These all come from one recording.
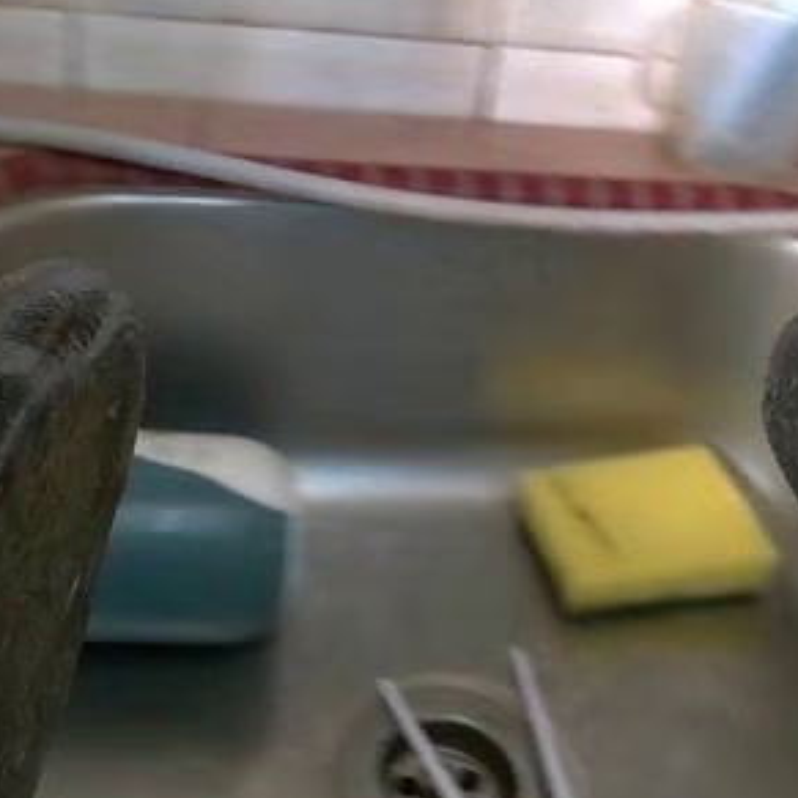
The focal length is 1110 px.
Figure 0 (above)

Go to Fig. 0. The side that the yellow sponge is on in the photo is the right.
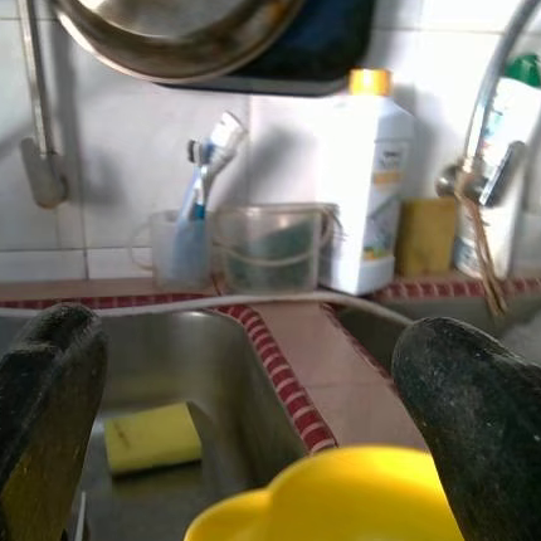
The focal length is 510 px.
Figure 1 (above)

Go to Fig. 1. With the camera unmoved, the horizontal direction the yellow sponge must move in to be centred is right.
